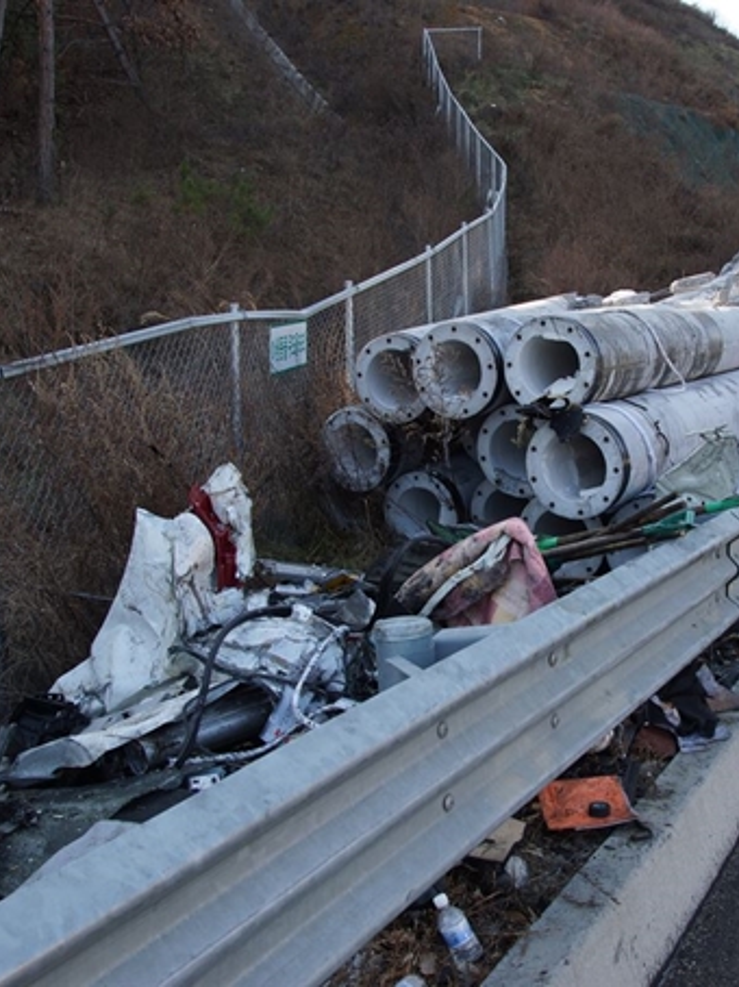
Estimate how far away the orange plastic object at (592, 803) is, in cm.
357.2
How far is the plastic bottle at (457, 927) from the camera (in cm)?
291.1
